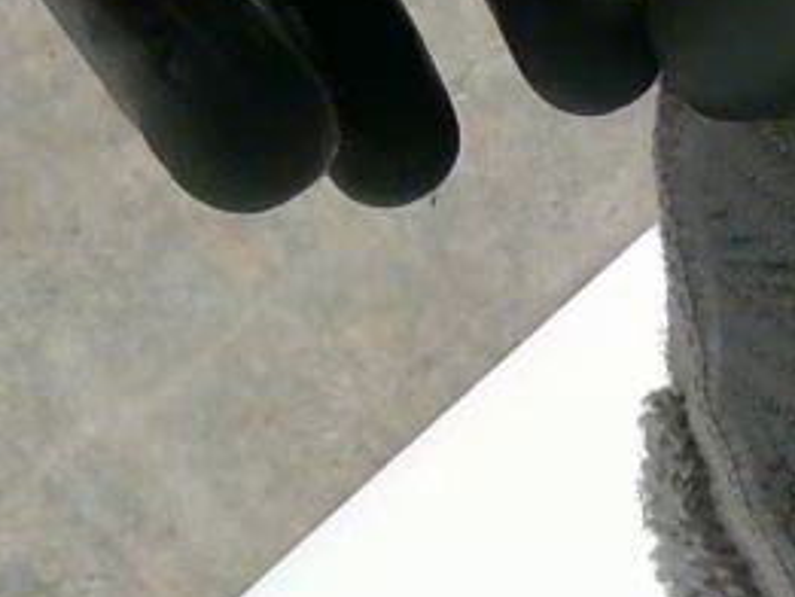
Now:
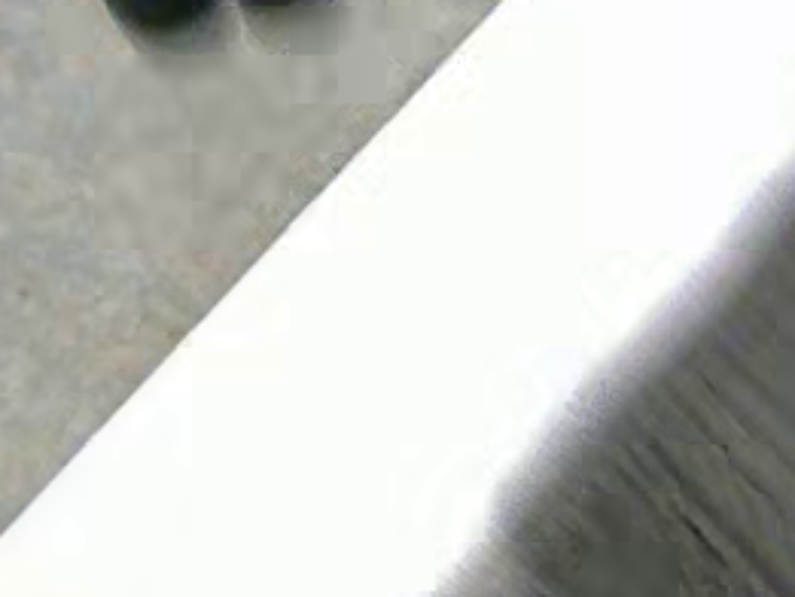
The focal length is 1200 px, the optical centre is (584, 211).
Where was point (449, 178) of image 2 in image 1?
[608, 365]
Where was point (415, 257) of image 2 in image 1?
[579, 426]
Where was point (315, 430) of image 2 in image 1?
[497, 550]
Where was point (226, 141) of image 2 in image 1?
[434, 313]
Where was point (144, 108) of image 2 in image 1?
[376, 283]
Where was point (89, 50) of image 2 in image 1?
[342, 237]
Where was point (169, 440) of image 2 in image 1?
[374, 545]
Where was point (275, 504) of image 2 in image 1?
out of view
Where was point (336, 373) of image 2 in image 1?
[514, 508]
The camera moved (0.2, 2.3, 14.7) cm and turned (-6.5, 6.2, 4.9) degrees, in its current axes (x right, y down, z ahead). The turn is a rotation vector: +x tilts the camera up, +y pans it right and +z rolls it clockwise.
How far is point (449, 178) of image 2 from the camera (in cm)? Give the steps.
Match in image 1: (608, 365)
Lens distortion: small
Corrected for the turn = (608, 365) rotated by (6.5, -6.2, -4.9) degrees = (485, 231)
Parallax in y = 231 - 178 = 53 px
Pixels from centre = 231 - 211 = 20 px
Depth = (focal length * move down - pixels from centre * move ahead) / parallax = (1200 * 2.3 - 20 * 14.7) / 53 = (2760 - 294) / 53 = 2466 / 53 = 46.5 cm
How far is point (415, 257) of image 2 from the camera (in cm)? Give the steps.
Match in image 1: (579, 426)
Lens distortion: small
Corrected for the turn = (579, 426) rotated by (6.5, -6.2, -4.9) degrees = (462, 294)
Parallax in x = 462 - 415 = 47 px
Pixels from centre = 462 - 584 = -122 px
Depth = (focal length * move right - pixels from centre * move ahead) / parallax = (1200 * 0.2 - (-122) * 14.7) / 47 = (240 - (-1793.4)) / 47 = 2033.4 / 47 = 43.3 cm
